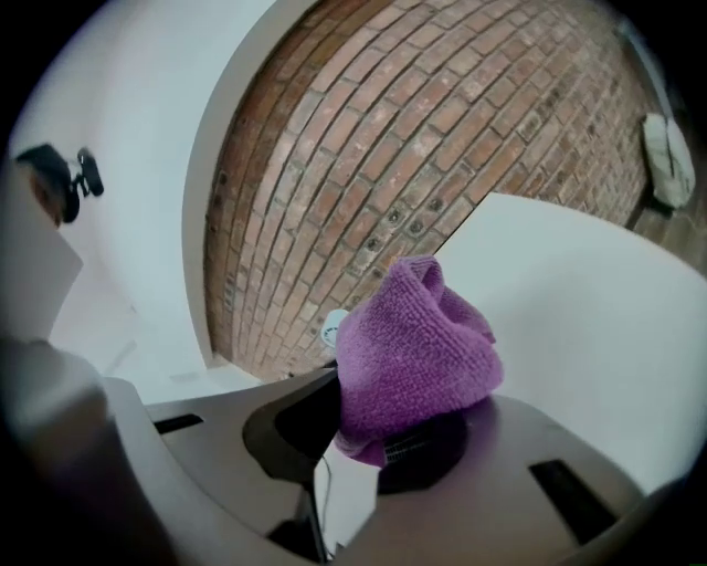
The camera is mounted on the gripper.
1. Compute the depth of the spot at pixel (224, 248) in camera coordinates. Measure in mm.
Close to 526 millimeters.
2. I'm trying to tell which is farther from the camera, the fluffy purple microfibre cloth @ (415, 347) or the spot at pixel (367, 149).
The spot at pixel (367, 149) is deeper.
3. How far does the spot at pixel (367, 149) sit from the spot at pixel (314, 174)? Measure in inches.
The distance is about 5.8 inches.
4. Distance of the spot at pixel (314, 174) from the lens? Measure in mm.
I'd estimate 377 millimeters.
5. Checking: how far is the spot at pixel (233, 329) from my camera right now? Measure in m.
0.790 meters from the camera.
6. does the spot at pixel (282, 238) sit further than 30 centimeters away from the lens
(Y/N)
Y
